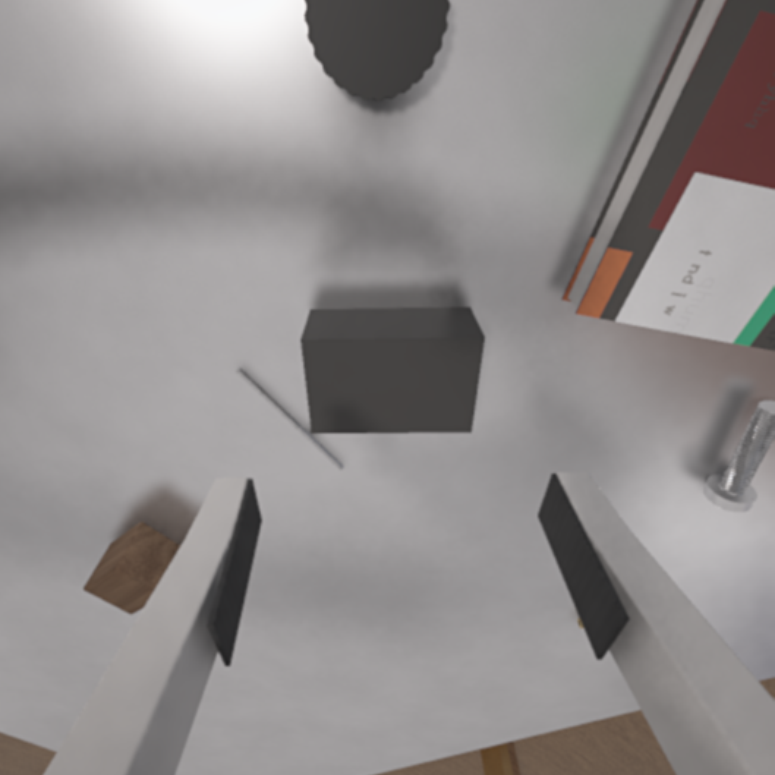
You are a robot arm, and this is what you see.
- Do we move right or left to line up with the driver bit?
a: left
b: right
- a: left
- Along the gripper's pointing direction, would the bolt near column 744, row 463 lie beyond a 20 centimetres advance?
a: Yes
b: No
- b: No
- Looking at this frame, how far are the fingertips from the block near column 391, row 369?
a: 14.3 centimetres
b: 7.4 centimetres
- b: 7.4 centimetres
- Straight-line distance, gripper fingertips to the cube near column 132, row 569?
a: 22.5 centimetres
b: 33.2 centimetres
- a: 22.5 centimetres
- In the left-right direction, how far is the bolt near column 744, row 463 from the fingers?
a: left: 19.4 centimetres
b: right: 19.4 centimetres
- b: right: 19.4 centimetres
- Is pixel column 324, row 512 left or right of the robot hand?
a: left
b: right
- a: left
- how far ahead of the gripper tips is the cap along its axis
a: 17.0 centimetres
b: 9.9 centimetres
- b: 9.9 centimetres
